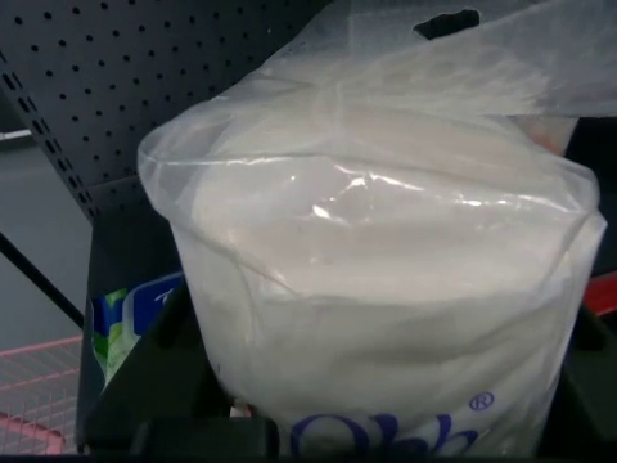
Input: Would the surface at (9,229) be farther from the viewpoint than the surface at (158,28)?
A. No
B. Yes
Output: B.
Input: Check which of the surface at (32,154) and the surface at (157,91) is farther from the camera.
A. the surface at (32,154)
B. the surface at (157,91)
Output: A.
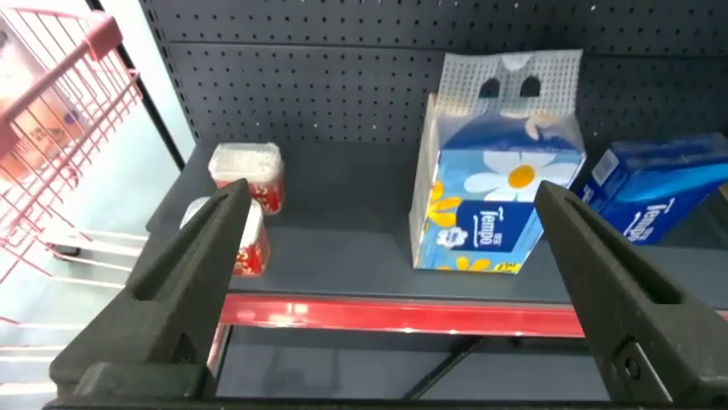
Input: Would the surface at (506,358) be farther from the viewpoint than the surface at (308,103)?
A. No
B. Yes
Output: B.
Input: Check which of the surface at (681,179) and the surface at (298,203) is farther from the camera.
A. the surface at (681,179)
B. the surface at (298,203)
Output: B.
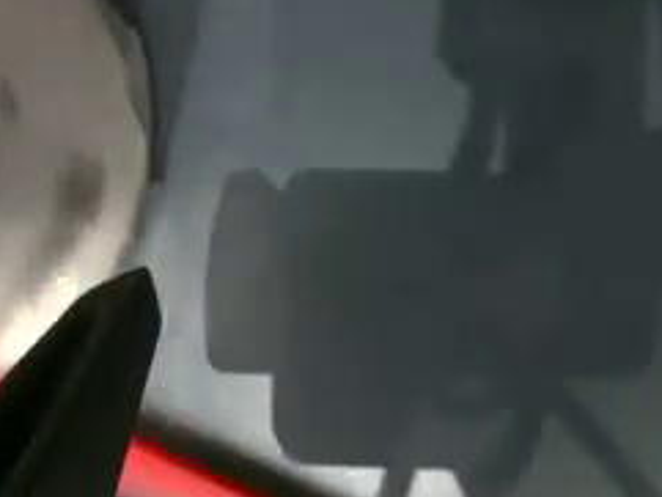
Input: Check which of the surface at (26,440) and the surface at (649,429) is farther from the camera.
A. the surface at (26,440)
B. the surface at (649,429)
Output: B.
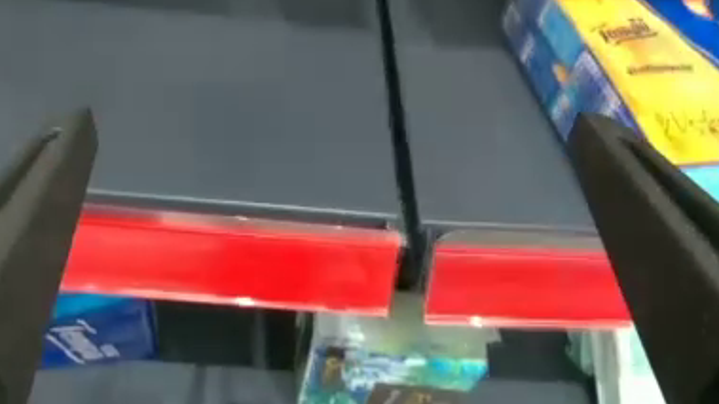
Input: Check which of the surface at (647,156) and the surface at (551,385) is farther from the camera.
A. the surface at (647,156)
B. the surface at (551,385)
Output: B.
